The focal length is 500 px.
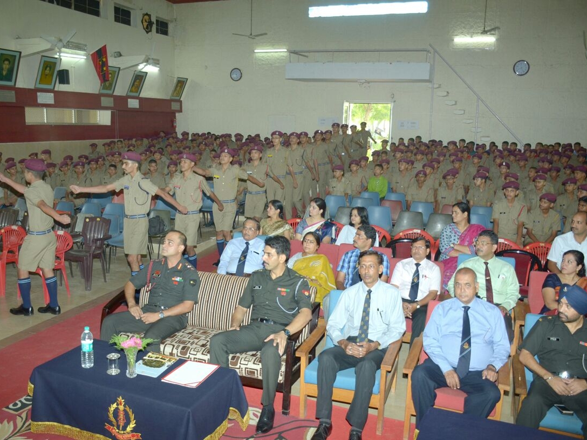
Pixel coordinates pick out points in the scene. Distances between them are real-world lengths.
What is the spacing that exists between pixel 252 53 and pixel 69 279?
13.7 m

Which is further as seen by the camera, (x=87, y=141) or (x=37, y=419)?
(x=87, y=141)

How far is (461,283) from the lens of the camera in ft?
11.8

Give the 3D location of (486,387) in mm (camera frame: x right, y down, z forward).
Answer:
(1267, 1105, 3321)

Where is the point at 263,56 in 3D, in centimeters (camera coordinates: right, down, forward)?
(-111, -605, 1843)

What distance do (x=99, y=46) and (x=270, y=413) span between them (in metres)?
15.1

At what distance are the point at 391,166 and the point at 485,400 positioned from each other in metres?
8.11

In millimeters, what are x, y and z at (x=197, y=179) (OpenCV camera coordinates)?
(-1322, -559, 6811)

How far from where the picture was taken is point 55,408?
3225 millimetres

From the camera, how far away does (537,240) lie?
6838 millimetres

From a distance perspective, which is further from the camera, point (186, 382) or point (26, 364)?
point (26, 364)

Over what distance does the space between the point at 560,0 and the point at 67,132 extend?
15.0m

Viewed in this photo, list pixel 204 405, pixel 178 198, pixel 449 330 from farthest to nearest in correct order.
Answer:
pixel 178 198, pixel 449 330, pixel 204 405

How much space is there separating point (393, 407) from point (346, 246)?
1.83 meters

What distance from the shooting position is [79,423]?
125 inches

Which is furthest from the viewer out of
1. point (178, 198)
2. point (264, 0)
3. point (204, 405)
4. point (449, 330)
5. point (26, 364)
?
point (264, 0)

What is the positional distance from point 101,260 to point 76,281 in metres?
0.46

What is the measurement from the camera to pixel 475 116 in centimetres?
1607

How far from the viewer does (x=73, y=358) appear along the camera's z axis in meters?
3.41

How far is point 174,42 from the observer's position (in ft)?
64.1

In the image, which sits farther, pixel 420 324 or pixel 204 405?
pixel 420 324

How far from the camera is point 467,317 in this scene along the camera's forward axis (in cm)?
359

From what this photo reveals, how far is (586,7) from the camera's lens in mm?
14576
